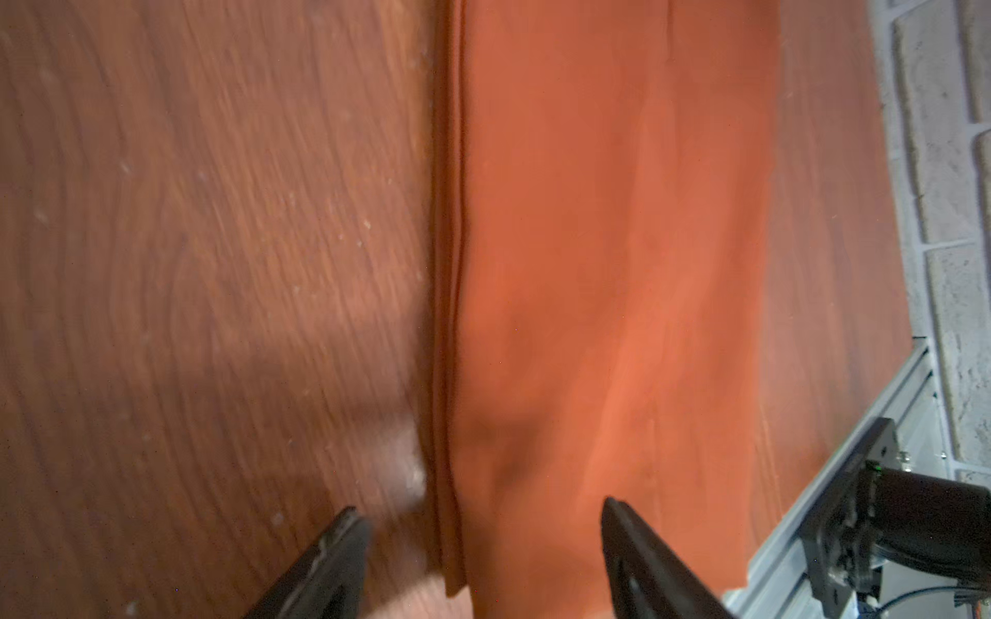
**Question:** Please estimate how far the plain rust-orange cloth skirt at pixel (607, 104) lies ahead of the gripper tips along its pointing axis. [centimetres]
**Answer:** Ignoring sideways offset, the plain rust-orange cloth skirt at pixel (607, 104) is ahead of the fingertips along the gripper's axis by 11.4 centimetres.

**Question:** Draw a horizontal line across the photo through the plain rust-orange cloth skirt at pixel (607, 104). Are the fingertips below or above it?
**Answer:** In the photo, the fingertips are below the plain rust-orange cloth skirt at pixel (607, 104).

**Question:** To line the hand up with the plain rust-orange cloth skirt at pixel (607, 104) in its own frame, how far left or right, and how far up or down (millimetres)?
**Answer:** The alignment correction needed for the plain rust-orange cloth skirt at pixel (607, 104) in the end effector's frame is 52 millimetres to the right and 98 millimetres up.

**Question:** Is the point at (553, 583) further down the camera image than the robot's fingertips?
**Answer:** Yes.

